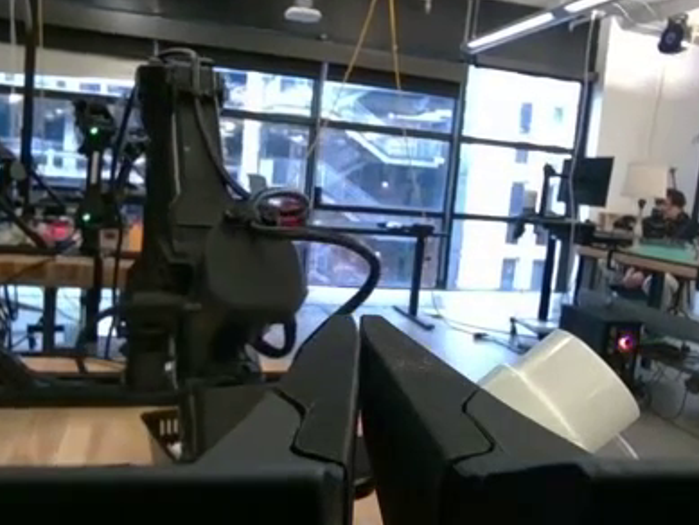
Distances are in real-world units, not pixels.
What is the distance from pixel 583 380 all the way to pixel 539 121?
16.413ft

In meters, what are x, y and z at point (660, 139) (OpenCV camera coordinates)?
(2.677, -1.066, 5.158)

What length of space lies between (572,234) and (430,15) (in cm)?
213.4

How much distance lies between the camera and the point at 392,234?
474.1 cm

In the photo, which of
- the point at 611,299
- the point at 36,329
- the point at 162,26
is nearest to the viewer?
the point at 36,329

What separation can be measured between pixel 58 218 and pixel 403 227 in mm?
3128

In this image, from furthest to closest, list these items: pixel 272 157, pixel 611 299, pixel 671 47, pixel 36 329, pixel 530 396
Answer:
pixel 671 47 > pixel 272 157 > pixel 611 299 > pixel 36 329 > pixel 530 396

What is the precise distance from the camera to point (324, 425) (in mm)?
66

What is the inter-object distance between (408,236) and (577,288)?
1407 millimetres

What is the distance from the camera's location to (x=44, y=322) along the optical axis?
103.49 inches

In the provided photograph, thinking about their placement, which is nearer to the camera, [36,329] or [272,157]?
[36,329]

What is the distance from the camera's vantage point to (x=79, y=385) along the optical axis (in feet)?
2.263

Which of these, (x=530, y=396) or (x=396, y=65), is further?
(x=396, y=65)

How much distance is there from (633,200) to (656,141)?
1820 mm

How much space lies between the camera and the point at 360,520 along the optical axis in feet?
1.703

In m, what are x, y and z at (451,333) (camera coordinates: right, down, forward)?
(0.699, 0.487, 4.102)

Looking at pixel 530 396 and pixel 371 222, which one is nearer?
pixel 530 396

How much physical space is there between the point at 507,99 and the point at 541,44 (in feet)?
1.815

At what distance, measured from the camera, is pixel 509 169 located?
5.060m

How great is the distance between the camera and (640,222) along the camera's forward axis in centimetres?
354.0

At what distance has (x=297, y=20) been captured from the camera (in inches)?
166.87

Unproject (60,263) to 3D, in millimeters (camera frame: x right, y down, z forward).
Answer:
(-796, 3, 1554)

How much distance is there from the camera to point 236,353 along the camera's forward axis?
0.361m
